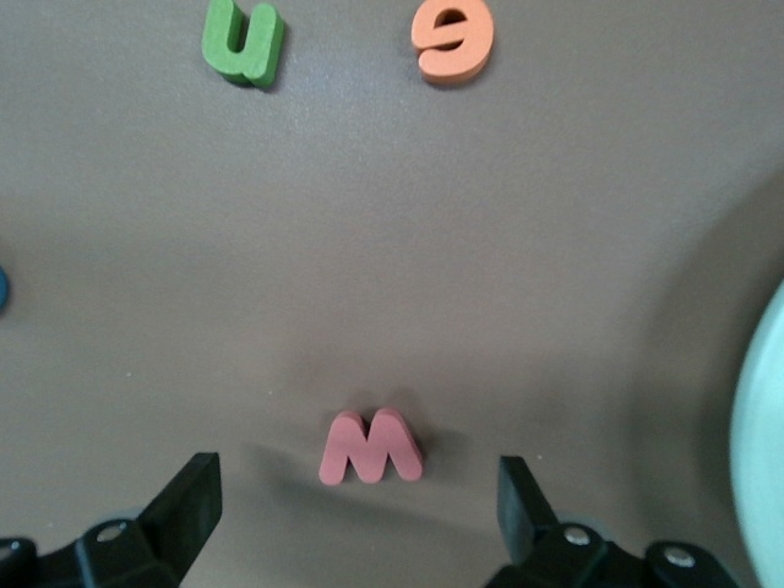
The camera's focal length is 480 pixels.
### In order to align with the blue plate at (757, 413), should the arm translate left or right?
right

